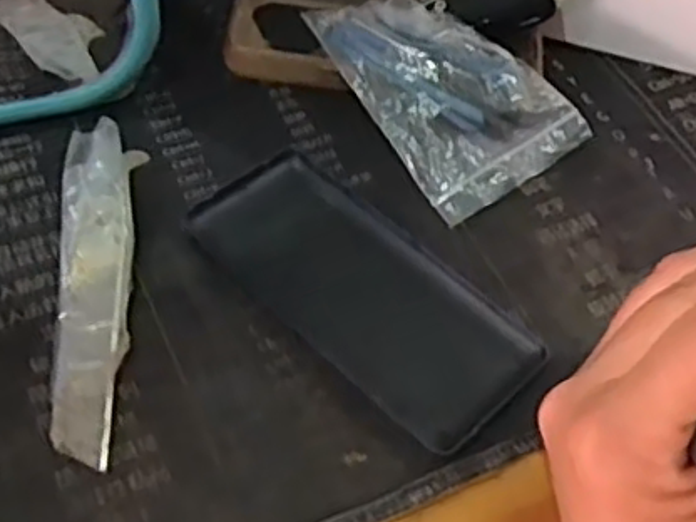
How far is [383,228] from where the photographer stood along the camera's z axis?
0.343m

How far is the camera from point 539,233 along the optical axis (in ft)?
1.167

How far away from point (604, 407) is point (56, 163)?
22.7 centimetres

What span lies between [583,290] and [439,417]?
0.085 metres

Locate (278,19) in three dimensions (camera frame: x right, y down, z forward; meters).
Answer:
(-0.031, -0.107, 0.419)

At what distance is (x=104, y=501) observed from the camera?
282 mm

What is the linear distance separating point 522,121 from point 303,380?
0.135 metres

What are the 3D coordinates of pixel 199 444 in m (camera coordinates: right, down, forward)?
(-0.045, 0.056, 0.296)

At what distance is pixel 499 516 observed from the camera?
293 millimetres

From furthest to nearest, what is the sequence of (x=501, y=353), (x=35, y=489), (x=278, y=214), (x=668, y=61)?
(x=668, y=61), (x=278, y=214), (x=501, y=353), (x=35, y=489)

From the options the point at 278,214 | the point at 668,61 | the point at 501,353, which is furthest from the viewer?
the point at 668,61

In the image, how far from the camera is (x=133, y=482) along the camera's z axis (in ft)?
0.940

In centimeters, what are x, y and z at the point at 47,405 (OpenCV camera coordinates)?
(-9.3, 4.5, 30.0)

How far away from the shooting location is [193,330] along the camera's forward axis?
1.043ft

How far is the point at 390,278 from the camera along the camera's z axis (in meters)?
0.328

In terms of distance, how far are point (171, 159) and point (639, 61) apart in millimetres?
213

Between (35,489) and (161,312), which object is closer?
(35,489)

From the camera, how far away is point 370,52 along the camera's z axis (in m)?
0.371

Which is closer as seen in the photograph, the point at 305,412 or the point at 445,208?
the point at 305,412

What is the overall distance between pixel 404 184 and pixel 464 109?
0.038 metres

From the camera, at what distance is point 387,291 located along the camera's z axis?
324 millimetres

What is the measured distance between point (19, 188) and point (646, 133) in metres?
0.251

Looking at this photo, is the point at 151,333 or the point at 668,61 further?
the point at 668,61
